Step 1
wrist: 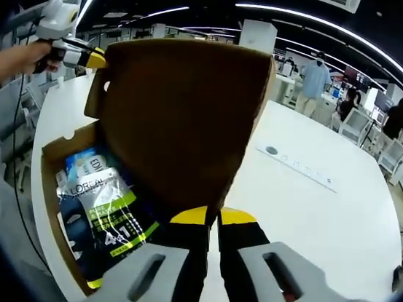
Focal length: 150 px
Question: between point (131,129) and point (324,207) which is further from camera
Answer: point (324,207)

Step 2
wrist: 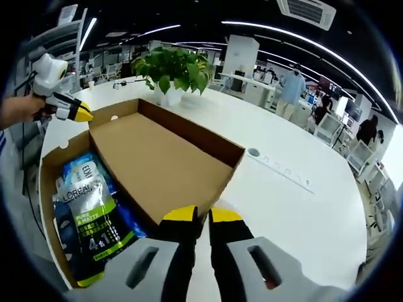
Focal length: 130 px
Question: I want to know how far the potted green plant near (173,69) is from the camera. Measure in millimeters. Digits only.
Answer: 455

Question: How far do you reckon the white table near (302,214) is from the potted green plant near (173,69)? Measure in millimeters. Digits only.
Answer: 639

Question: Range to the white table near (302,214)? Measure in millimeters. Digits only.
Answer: 225

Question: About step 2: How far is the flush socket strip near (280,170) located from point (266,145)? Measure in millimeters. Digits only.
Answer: 131

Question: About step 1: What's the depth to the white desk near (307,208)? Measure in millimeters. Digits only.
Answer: 264

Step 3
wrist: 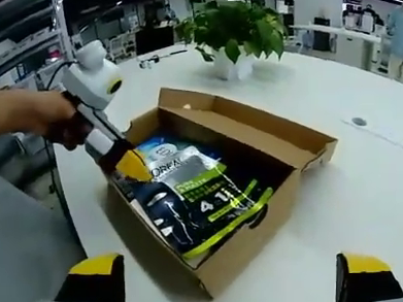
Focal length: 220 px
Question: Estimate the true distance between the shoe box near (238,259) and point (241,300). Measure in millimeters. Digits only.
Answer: 55

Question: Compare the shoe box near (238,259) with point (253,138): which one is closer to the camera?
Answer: shoe box near (238,259)

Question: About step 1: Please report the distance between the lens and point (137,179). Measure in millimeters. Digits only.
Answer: 213

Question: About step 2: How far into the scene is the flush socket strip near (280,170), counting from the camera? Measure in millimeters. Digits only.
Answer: 344

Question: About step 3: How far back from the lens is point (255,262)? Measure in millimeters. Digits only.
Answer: 228

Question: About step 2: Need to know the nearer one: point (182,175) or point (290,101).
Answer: point (182,175)

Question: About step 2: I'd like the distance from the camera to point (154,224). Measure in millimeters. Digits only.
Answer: 122

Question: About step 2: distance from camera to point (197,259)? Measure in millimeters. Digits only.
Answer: 153

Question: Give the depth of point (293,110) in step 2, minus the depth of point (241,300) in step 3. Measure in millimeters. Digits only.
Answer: 1832

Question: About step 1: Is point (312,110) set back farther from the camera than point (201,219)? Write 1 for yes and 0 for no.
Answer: 1

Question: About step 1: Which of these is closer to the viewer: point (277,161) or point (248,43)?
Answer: point (277,161)

